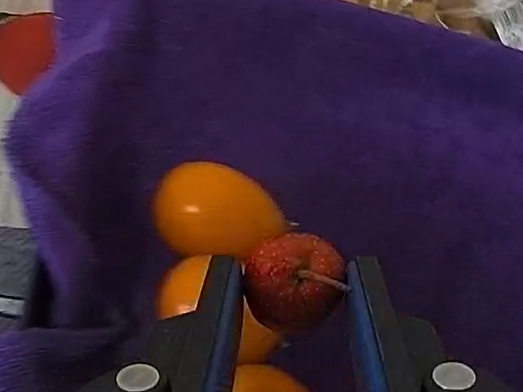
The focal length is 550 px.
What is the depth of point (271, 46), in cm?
22.6
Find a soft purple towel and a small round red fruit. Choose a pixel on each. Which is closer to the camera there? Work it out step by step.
Soft purple towel: pixel (437, 138), depth: about 24.2 cm
Small round red fruit: pixel (295, 283), depth: about 11.5 cm
Depths: 11.5 < 24.2
Closer to the camera: small round red fruit
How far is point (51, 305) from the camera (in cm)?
12.8
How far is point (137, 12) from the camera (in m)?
0.197
